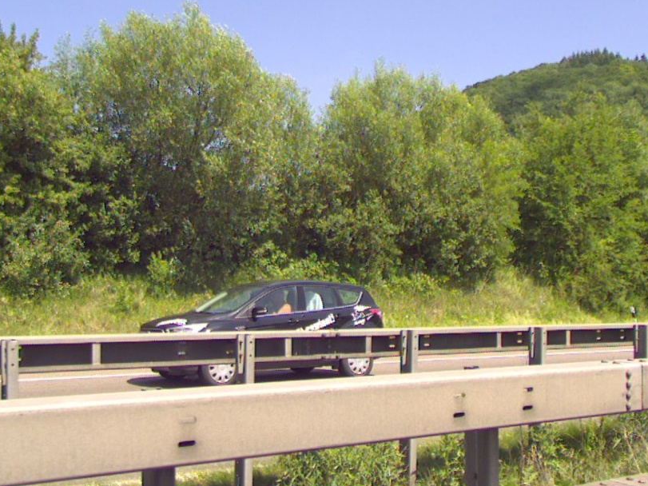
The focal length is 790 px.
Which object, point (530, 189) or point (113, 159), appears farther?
point (530, 189)

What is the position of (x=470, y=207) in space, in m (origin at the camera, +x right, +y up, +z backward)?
(6.32, 1.49, -35.72)

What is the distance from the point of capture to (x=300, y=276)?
30.5 m

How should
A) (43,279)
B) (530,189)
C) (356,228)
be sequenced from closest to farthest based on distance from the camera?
1. (43,279)
2. (356,228)
3. (530,189)

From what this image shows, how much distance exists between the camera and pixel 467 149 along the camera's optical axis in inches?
1493

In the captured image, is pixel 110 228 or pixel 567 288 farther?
pixel 567 288

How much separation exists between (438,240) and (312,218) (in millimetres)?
6615

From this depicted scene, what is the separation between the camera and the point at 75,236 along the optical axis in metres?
24.8

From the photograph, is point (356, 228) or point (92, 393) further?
point (356, 228)

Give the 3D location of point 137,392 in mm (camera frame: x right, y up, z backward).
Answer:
(-2613, -2008, -10761)

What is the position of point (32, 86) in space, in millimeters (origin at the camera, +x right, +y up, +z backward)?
(-9128, 4712, -23888)

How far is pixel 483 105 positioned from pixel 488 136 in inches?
107

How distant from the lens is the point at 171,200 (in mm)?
27534

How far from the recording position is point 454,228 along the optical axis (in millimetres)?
35694

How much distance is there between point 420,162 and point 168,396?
2690 cm

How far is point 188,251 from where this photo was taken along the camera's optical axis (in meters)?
27.7

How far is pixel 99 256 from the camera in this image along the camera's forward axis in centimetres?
2648

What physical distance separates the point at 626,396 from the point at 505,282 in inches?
1421

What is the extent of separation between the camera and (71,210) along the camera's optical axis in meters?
25.1

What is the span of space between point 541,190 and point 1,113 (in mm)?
30981

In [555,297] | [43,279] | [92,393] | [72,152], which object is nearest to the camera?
[92,393]

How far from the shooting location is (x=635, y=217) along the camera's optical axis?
132 feet

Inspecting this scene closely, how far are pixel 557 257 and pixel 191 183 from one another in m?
20.3
